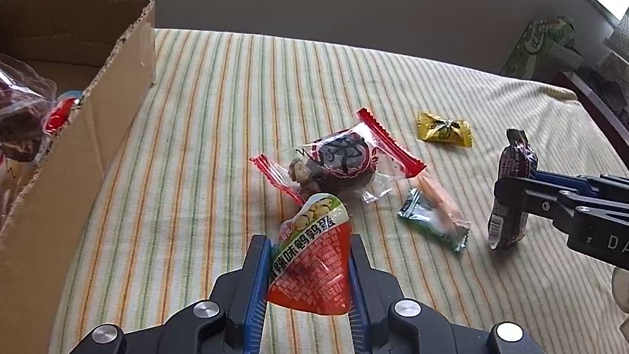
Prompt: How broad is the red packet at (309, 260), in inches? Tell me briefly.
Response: For the red packet at (309, 260), the width is 1.0 inches.

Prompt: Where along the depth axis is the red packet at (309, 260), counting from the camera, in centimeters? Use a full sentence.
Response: The red packet at (309, 260) lies at roughly 10.1 centimeters from the camera.

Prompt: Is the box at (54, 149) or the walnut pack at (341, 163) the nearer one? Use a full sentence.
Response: For the box at (54, 149) versus the walnut pack at (341, 163), closer to the camera is the box.

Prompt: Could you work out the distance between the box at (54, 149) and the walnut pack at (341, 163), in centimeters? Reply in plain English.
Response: Straight-line distance, the box at (54, 149) to the walnut pack at (341, 163): 13.5 centimeters.

